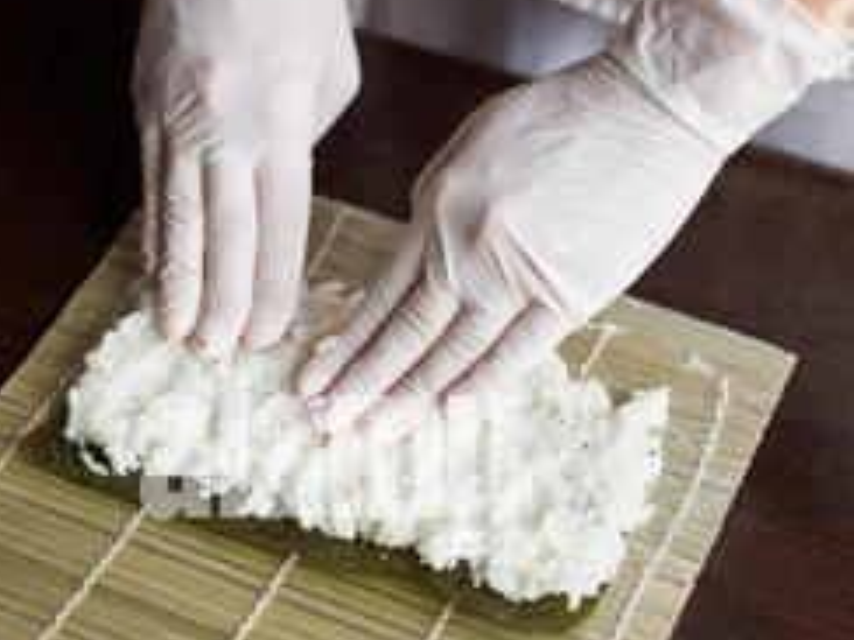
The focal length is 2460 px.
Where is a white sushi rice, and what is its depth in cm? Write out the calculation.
Pixel: (404, 494)
Endpoints: (75, 396), (649, 508)
Span in pixels = √((649 - 75)² + (508 - 396)²) = 585 px
True span ≈ 19.3 cm
Depth = focal length × true span / span in pixels = 2460 × 19.3 / 585 = 81.2 cm
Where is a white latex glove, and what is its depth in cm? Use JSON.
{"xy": [232, 71], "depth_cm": 83.3}
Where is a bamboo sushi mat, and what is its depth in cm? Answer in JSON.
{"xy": [330, 627], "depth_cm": 79.1}
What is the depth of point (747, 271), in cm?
88.6
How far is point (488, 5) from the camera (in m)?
0.965
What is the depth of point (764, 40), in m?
0.789
